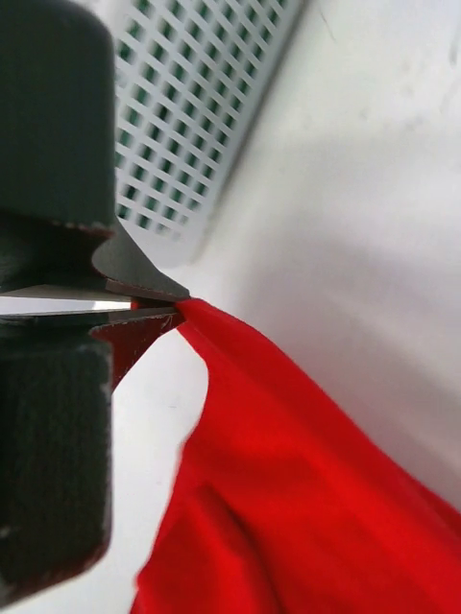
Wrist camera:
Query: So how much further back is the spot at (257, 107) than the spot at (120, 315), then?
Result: Around 157mm
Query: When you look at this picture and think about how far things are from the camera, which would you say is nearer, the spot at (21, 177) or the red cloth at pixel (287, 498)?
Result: The spot at (21, 177)
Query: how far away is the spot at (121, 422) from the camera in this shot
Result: Around 261mm
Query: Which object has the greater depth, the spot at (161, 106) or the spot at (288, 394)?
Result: The spot at (161, 106)
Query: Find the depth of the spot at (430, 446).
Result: Around 115mm
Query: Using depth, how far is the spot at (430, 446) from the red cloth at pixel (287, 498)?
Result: Around 59mm
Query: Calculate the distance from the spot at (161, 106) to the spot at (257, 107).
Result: Around 83mm
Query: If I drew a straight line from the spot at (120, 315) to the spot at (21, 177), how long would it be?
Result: Around 55mm
